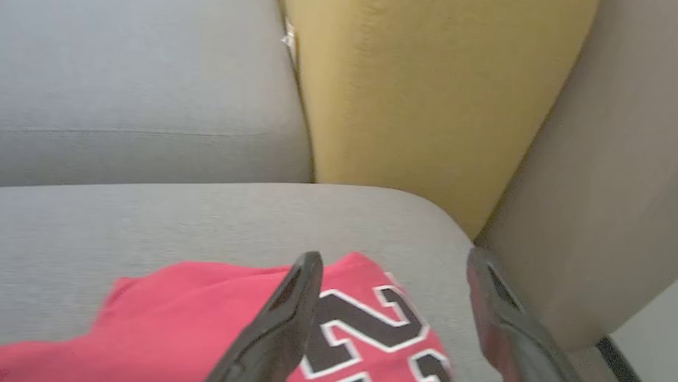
* **the point at (447, 182) vs the point at (12, 210) farther:** The point at (447, 182).
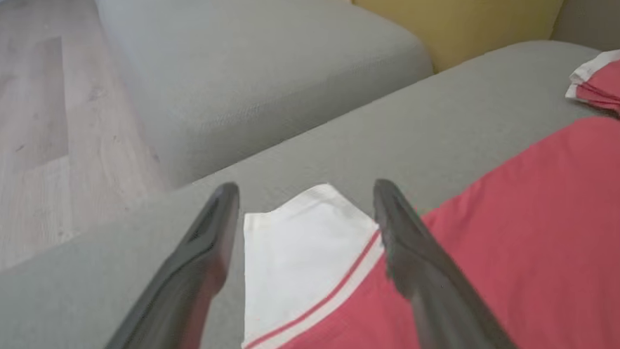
* **the point at (581, 335) vs the point at (602, 244) farther:** The point at (602, 244).
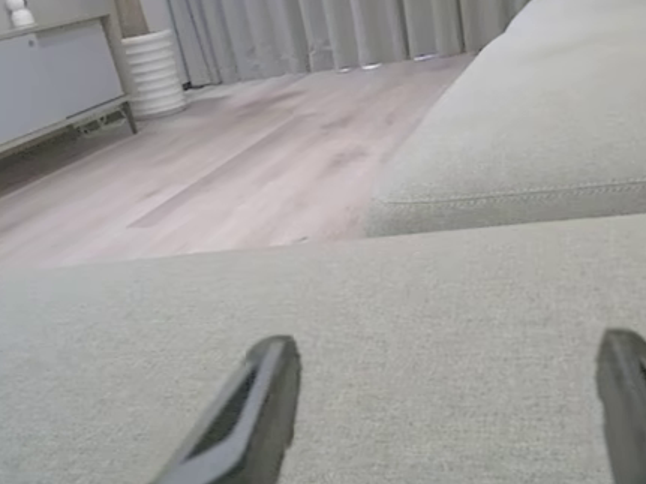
* **the point at (57, 173) vs the point at (152, 111) farther:** The point at (152, 111).
